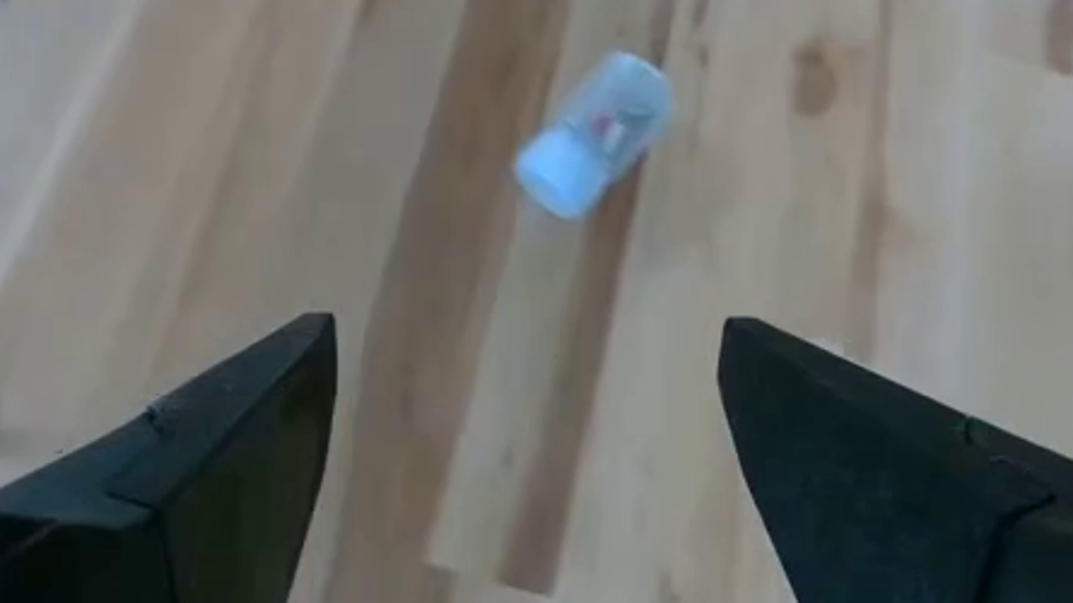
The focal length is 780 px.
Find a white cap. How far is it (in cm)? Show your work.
Location: (560, 174)
Edges: (532, 142), (593, 204)
Span in the image = √((593 − 532)² + (204 − 142)²) = 87 px
True span ≈ 3.2 cm
Depth = focal length × true span ÷ span in the image = 780 × 3.2 ÷ 87 = 28.7 cm
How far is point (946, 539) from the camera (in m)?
0.065
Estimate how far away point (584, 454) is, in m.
0.280
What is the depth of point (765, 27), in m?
0.341
